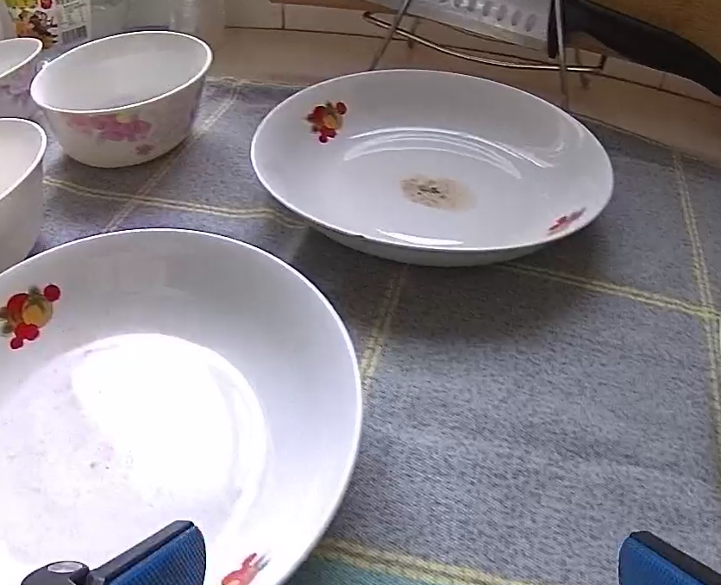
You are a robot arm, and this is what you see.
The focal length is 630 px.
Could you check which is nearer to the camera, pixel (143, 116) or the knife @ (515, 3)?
Pixel (143, 116).
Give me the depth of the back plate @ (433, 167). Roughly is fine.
About 345 millimeters.
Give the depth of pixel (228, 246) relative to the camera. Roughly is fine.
About 250 millimeters.
